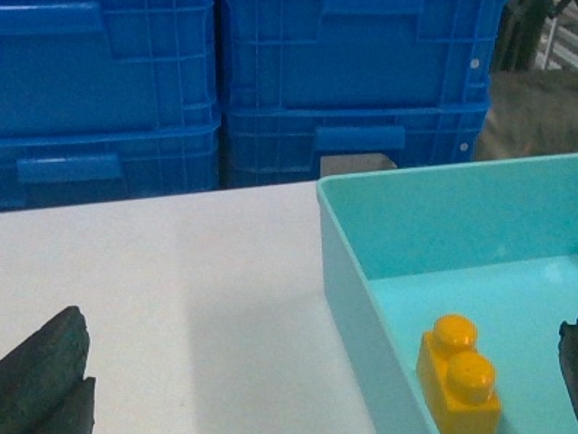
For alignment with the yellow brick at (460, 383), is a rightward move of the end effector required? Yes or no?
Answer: yes
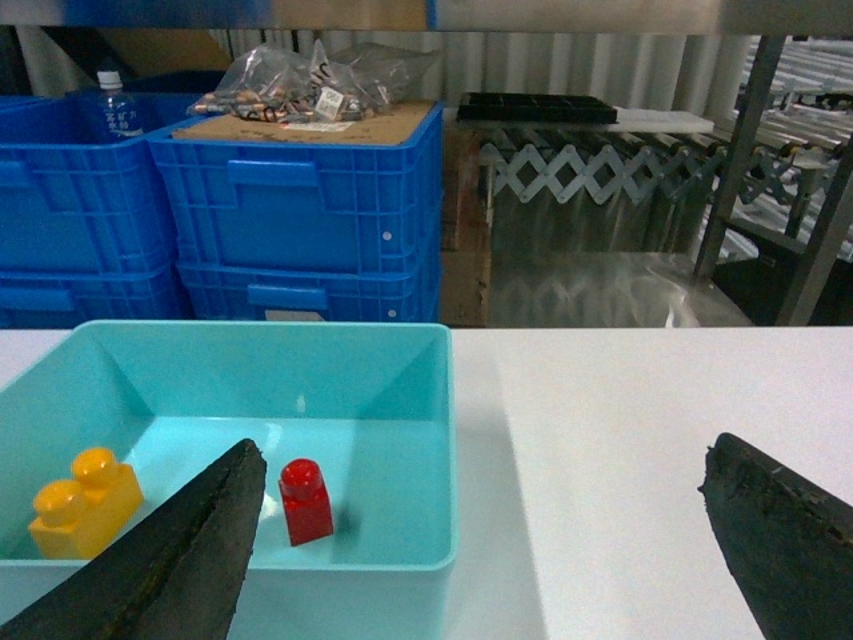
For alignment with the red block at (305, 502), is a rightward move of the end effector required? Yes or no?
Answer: no
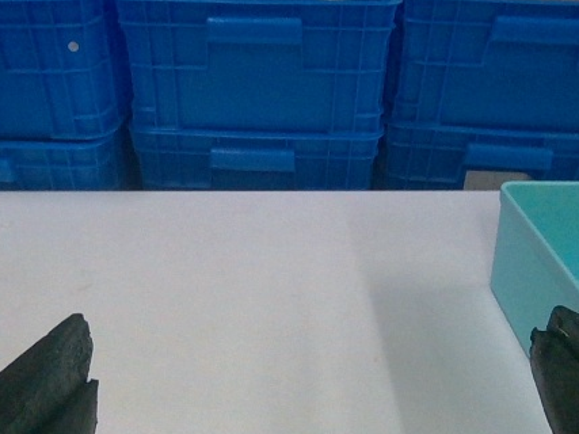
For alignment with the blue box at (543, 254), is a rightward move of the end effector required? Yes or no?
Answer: yes
